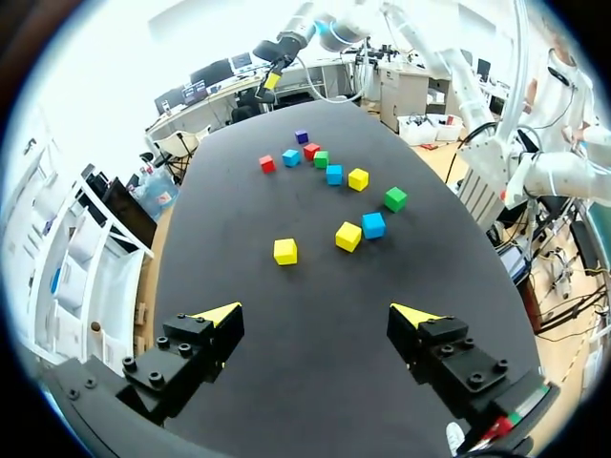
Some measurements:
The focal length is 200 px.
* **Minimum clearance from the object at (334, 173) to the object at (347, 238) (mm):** 125
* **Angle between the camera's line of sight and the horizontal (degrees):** 52
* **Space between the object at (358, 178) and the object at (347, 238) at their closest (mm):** 101
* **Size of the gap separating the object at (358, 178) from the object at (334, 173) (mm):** 13
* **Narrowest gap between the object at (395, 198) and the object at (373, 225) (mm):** 43
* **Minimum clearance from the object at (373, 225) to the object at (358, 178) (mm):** 82
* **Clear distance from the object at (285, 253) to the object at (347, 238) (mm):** 61
